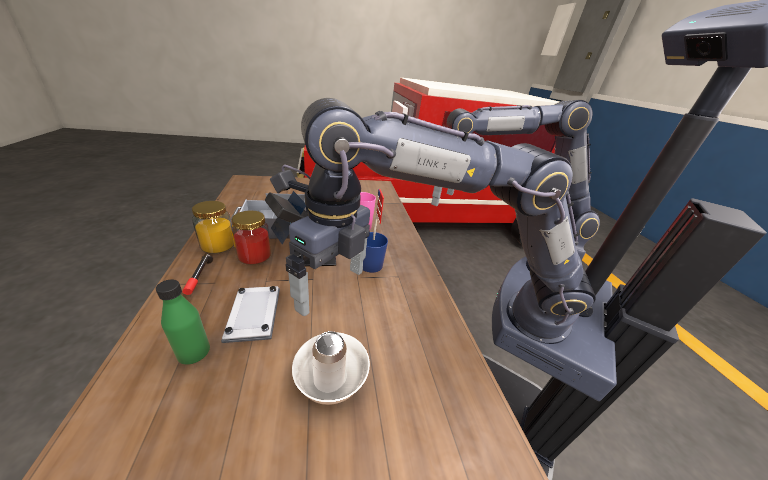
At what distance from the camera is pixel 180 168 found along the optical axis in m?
3.541

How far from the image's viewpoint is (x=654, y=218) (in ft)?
10.848

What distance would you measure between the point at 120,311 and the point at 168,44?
4216mm

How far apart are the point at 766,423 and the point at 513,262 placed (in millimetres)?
1612

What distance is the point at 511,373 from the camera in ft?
4.455

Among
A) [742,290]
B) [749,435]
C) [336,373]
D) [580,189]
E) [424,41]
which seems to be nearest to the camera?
[336,373]

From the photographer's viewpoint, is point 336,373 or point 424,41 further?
point 424,41

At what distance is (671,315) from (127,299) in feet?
8.349

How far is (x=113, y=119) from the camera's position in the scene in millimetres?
4374

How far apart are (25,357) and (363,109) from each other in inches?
187.79

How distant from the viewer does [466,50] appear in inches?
186.53

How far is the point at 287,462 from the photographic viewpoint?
46.0cm

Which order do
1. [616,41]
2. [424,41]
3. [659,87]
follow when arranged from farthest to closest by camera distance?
[424,41] > [616,41] > [659,87]

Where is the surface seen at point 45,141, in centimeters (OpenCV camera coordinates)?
(-451.2, -131.3, 377.7)

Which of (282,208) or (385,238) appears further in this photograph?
(385,238)

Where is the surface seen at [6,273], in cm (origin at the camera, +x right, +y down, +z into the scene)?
(-244.7, 21.7, 183.7)

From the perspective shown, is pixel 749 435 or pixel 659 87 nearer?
pixel 749 435

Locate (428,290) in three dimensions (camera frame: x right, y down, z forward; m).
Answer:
(0.133, 0.151, 0.848)

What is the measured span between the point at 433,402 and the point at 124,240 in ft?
9.040

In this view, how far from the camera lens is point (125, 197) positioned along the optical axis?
2.804 m

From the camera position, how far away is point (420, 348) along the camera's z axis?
0.673 metres

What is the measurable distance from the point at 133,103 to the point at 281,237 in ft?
17.718

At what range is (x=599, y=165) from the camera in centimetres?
395.6
